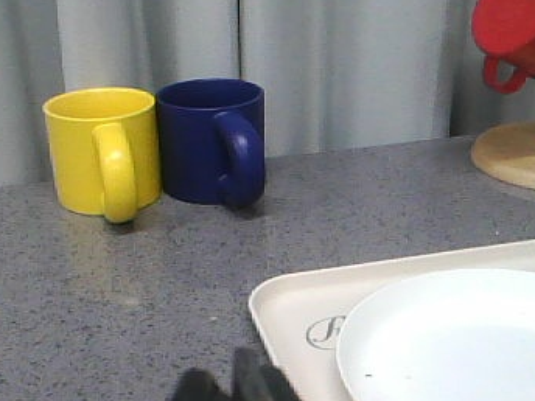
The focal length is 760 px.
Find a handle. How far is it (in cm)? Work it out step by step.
Position in the image: (111, 140)
Opposite edges: (109, 123), (123, 221)
Size in the image = sqrt((123 - 109)^2 + (221 - 123)^2) = 99 px
Real size ≈ 7.4 cm
Distance from the camera = focal length * real size / size in the image = 760 * 7.4 / 99 = 56.8 cm
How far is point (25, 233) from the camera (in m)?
0.588
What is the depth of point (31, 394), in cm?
40.9
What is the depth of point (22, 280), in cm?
52.1
